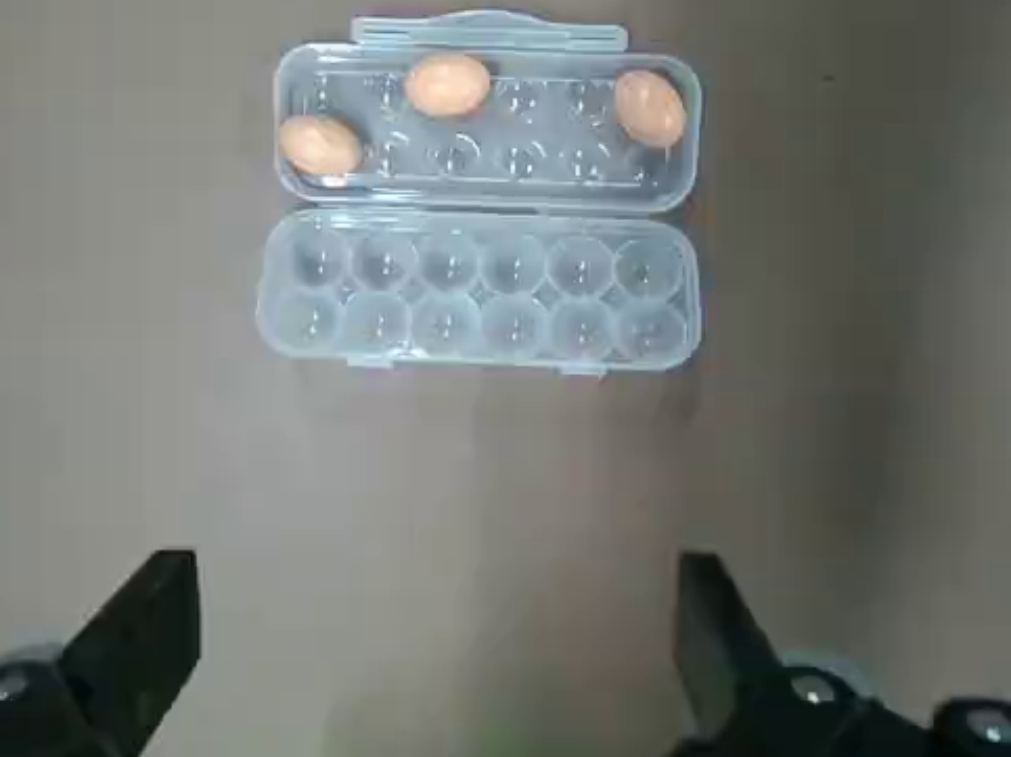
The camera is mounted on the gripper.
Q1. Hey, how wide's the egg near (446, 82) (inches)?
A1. Roughly 2.2 inches.

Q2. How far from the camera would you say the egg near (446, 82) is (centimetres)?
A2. Roughly 55.6 centimetres.

